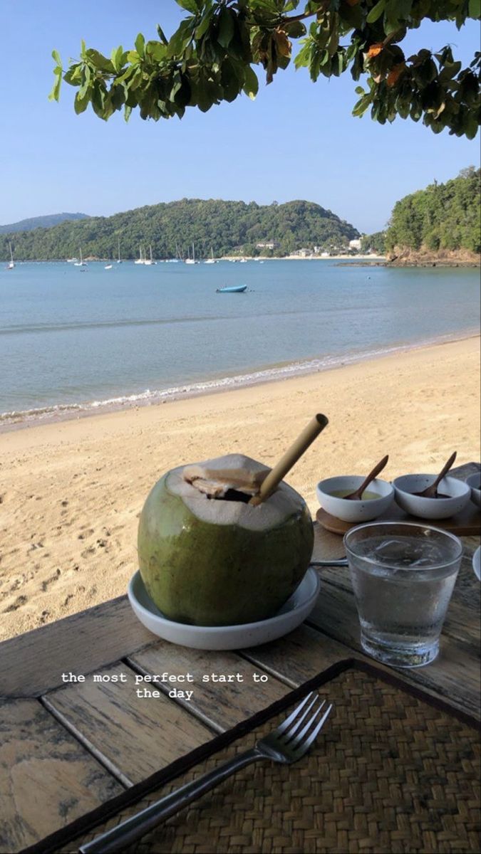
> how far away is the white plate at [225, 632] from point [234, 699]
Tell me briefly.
Around 64 mm.
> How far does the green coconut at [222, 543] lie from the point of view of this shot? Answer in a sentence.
The depth is 830 mm.
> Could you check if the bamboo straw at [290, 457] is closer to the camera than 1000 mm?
yes
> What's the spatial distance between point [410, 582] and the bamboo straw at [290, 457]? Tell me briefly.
Straight line: 152 mm.
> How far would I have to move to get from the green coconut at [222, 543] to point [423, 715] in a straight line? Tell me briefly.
approx 212 mm
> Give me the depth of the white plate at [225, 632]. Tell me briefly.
856 mm.
